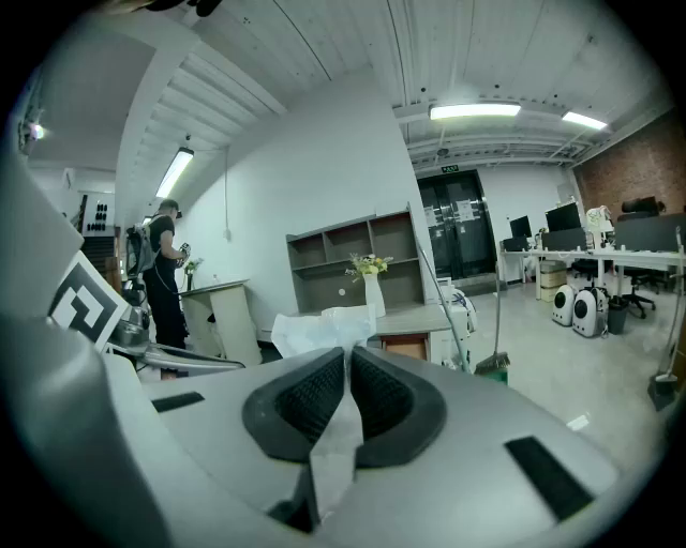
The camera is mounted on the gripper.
Query: What's the depth to point 262,349?
Result: 1.50 m
Query: Which lies at the greater depth: point 436,198 or the paper seen at 321,330?
Result: point 436,198
Query: I need the actual distance from point 262,349 to the paper seen at 321,330, not the on-screen one.
Result: 1.82 m
Query: Which one is more in the foreground, point 250,180 or point 449,134?
Result: point 250,180
Query: Compute the depth of point 252,250 in camera coordinates.
Result: 1.51 m
Query: Tell me how far into the scene point 464,261 sits, measured from the camera.
Result: 3.09 m
